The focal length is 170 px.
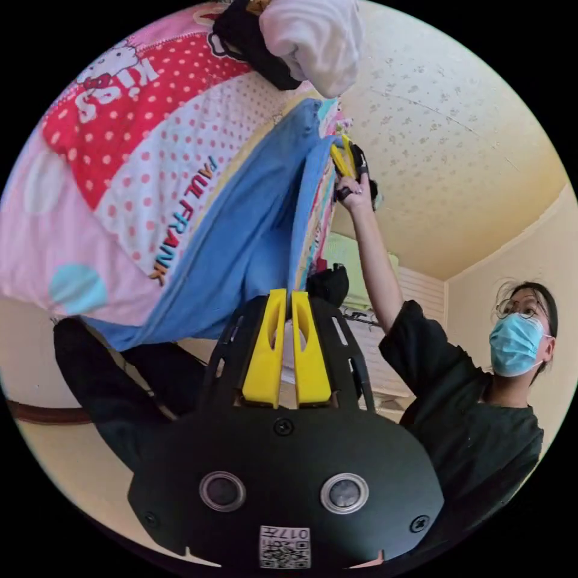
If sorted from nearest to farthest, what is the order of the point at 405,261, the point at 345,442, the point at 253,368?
1. the point at 345,442
2. the point at 253,368
3. the point at 405,261

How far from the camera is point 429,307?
2.512 m

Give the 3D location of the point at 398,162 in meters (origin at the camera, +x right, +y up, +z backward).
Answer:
(0.931, 1.161, -1.024)

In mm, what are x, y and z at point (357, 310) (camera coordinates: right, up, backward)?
(999, -226, -2462)

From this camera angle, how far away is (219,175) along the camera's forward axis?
18.2 centimetres

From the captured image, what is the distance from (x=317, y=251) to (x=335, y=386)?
1.134 metres

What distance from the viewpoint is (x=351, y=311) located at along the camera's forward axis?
7.963ft

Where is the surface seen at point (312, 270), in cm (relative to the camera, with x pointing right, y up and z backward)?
(13.4, 16.2, -106.8)

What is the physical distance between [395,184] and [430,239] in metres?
1.046

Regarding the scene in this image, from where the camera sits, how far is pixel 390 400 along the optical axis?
2.142 metres

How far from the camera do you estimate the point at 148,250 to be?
0.388ft

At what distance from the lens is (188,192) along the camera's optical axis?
14.8cm

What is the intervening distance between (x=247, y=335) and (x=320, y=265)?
1.076m

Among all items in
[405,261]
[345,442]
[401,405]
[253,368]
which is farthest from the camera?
[405,261]

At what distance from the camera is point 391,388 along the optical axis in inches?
93.66

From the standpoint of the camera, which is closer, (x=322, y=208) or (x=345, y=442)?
(x=345, y=442)

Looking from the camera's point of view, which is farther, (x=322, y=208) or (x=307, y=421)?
(x=322, y=208)

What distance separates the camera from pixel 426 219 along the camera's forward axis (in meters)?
1.496

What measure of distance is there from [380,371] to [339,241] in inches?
86.50

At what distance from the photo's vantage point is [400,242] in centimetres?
211.2

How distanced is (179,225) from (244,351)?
16.0 centimetres

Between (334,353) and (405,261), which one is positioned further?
(405,261)

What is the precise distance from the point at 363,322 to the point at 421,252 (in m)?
1.441
